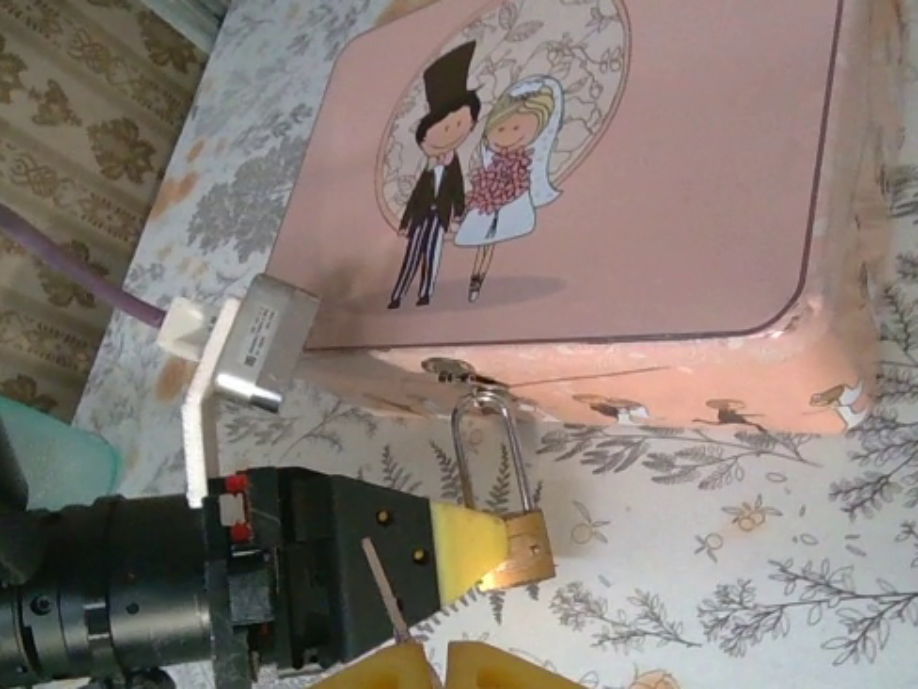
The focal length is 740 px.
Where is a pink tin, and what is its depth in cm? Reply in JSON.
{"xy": [591, 185], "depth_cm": 23.0}
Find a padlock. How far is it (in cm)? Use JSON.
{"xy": [531, 561], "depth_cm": 27.0}
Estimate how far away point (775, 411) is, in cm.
23.1
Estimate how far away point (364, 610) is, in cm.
22.9
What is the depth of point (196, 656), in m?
0.229
